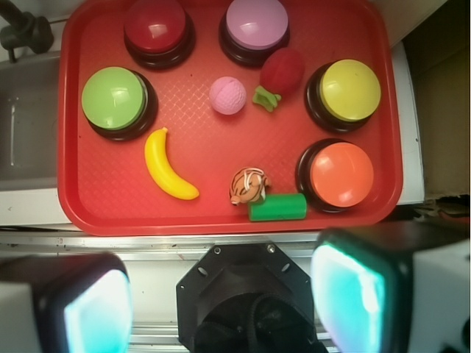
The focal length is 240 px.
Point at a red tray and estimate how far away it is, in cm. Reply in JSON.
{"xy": [110, 212], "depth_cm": 28.9}
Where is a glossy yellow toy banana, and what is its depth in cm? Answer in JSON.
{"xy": [168, 165], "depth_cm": 28.0}
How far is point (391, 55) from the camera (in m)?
0.312
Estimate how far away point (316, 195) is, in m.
0.271
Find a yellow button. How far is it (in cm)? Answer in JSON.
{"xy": [348, 93], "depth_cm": 26.9}
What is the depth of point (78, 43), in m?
0.297
